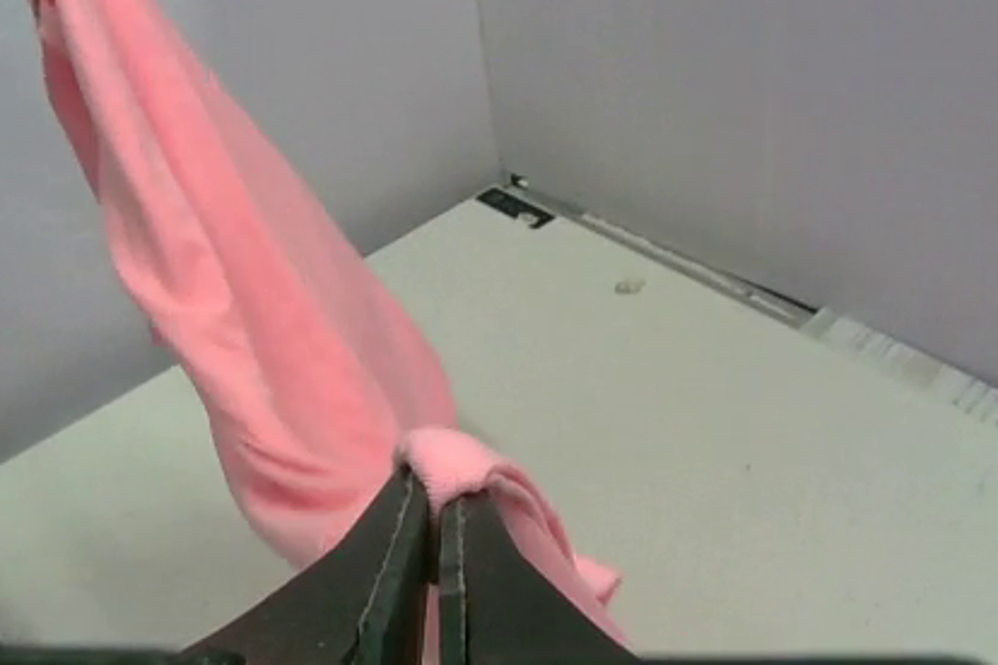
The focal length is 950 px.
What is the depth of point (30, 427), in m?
0.948
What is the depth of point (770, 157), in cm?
87.7
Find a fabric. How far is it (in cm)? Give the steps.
Pixel: (155, 143)
Endpoints: (180, 356), (338, 230)
Span in the image = sqrt((338 - 180)^2 + (356 - 230)^2) = 202 px
Actual span ≈ 7.2 cm
Depth = focal length * actual span / span in the image = 950 * 7.2 / 202 = 33.9 cm
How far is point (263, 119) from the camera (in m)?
0.964
